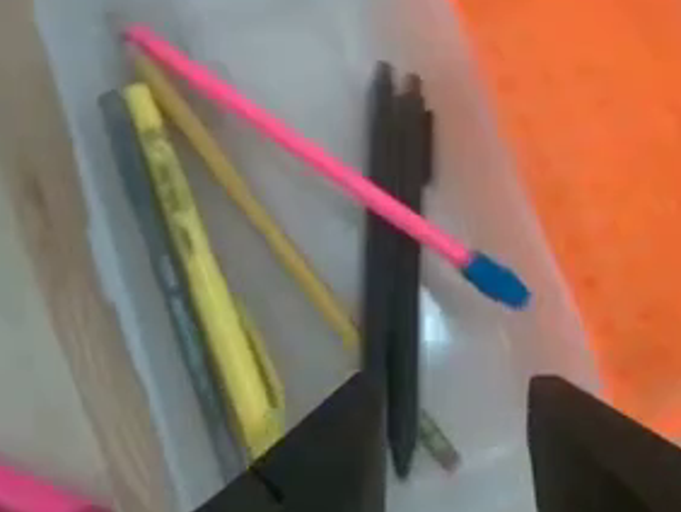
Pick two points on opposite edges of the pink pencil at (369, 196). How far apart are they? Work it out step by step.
Physical span ≈ 16.9 cm
Opposite edges: (127, 34), (527, 301)
Apparent span = √((527 − 127)² + (301 − 34)²) = 481 px
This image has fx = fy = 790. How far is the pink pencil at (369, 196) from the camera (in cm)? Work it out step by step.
Depth = focal length × physical span ÷ apparent span = 790 × 16.9 ÷ 481 = 27.8 cm
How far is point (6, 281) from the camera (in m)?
0.261
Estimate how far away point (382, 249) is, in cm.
26.9
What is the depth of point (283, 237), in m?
0.274
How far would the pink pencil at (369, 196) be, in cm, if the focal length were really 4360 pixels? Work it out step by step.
Depth = focal length × physical span ÷ apparent span = 4360 × 16.9 ÷ 481 = 153.2 cm
